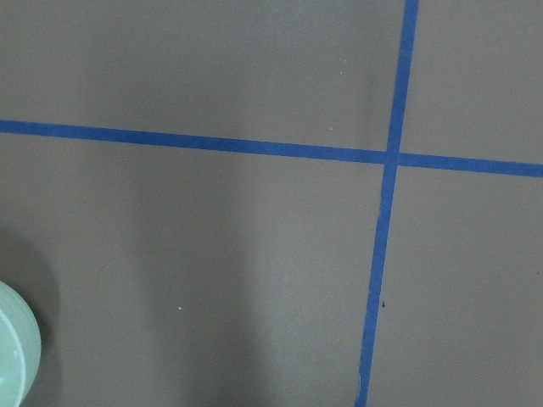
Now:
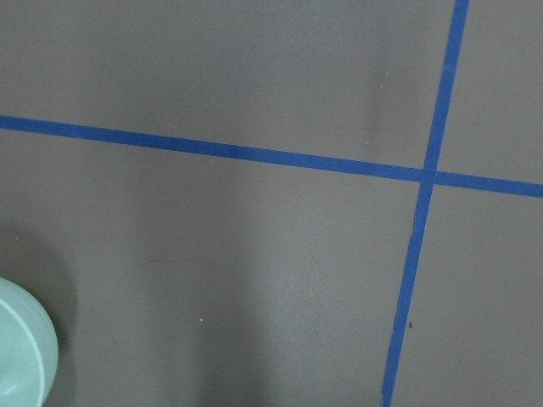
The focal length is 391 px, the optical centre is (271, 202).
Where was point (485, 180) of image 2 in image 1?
[447, 159]
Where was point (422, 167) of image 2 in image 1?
[385, 149]
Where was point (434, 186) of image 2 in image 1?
[398, 167]
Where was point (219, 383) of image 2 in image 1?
[200, 370]
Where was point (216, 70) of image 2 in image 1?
[182, 65]
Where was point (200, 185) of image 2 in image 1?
[172, 176]
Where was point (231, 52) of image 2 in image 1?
[195, 47]
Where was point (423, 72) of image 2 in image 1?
[381, 58]
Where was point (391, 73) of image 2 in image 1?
[350, 60]
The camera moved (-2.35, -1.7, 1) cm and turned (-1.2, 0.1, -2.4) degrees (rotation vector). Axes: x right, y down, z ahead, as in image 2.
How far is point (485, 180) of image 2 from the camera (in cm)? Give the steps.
Match in image 1: (447, 159)
Lens distortion: small
Without the rotation = (447, 159) rotated by (1.2, -0.1, 2.4) degrees = (448, 158)
Shift in x = 448 - 485 = -37 px
Pixels from centre = 448 - 271 = 177 px
Depth = (focal length * move right - pixels from centre * move ahead) / shift = (391 * (-2.35) - 177 * 1) / (-37) = (-918.85 - 177) / (-37) = -1095.85 / (-37) = 29.6 cm
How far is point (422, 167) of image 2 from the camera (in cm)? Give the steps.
Match in image 1: (385, 149)
Lens distortion: small
Without the rotation = (385, 149) rotated by (1.2, -0.1, 2.4) degrees = (387, 145)
Shift in x = 387 - 422 = -35 px
Pixels from centre = 387 - 271 = 116 px
Depth = (focal length * move right - pixels from centre * move ahead) / shift = (391 * (-2.35) - 116 * 1) / (-35) = (-918.85 - 116) / (-35) = -1034.85 / (-35) = 29.6 cm
